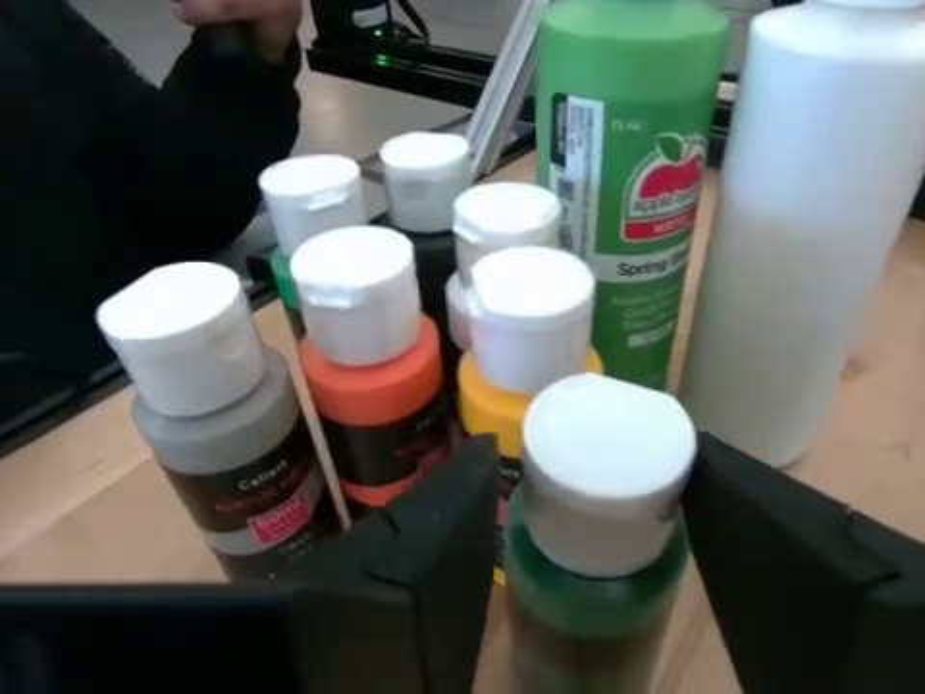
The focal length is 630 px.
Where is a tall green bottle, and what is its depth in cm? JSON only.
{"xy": [631, 184], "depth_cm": 16.6}
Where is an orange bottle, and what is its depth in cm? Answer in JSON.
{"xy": [370, 367], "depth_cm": 14.5}
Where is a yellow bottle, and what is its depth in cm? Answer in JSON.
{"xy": [515, 376], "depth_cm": 13.2}
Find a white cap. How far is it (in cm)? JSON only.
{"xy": [606, 463], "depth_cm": 9.4}
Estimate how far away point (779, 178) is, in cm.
15.5
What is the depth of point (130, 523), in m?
0.20
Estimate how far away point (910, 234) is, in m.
0.34
